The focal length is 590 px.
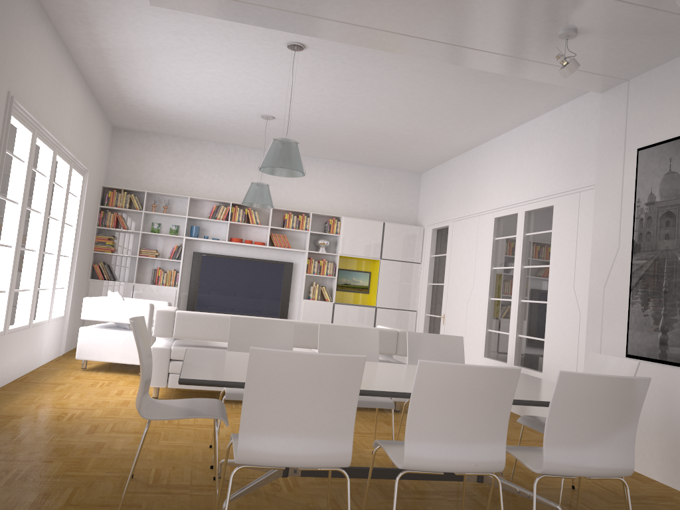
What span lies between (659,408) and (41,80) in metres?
6.07

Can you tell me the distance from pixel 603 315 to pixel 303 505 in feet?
11.0

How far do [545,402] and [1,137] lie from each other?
4453 millimetres

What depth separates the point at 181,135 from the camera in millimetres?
9728

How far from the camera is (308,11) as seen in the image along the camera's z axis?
4.59 meters

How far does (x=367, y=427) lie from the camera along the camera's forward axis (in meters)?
5.27

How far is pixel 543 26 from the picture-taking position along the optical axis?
446 centimetres

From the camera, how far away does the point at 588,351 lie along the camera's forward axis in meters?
5.39

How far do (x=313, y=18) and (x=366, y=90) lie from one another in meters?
2.10

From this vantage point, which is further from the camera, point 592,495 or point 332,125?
point 332,125

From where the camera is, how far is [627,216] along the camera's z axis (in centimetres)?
510

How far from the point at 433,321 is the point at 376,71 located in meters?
5.20

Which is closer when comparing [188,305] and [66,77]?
[66,77]

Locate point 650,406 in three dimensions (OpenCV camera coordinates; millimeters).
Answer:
(2425, 1282, 4599)

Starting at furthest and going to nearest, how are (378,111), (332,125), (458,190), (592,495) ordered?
(458,190) → (332,125) → (378,111) → (592,495)

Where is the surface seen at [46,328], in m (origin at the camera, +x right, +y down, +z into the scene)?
(-3.41, 1.00, 6.84)

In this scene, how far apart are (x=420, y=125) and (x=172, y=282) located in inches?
182

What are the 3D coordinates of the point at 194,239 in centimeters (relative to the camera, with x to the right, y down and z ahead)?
(-234, -5, 944)

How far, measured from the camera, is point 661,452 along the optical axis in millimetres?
4445

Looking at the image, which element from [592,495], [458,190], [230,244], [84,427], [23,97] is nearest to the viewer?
[592,495]

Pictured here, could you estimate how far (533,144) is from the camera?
23.2 ft

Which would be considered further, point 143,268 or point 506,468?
point 143,268

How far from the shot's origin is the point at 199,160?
9895mm
